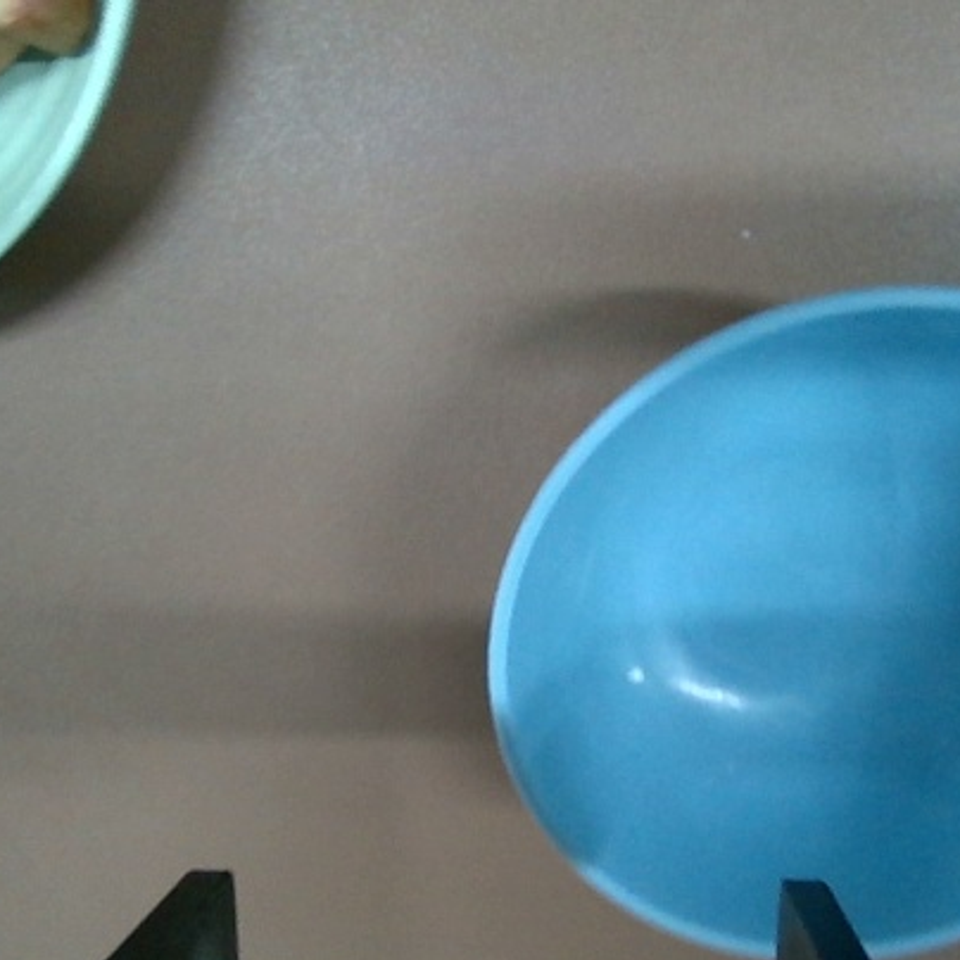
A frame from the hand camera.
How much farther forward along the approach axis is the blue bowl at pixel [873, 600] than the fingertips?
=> 5.8 cm
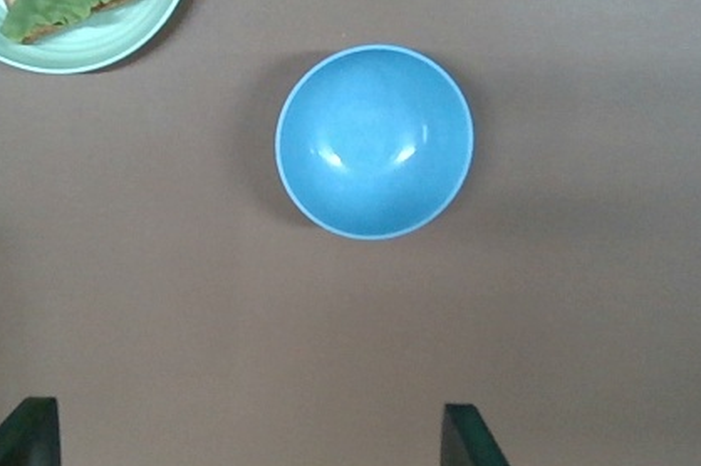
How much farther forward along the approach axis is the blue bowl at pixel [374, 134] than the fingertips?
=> 33.8 cm
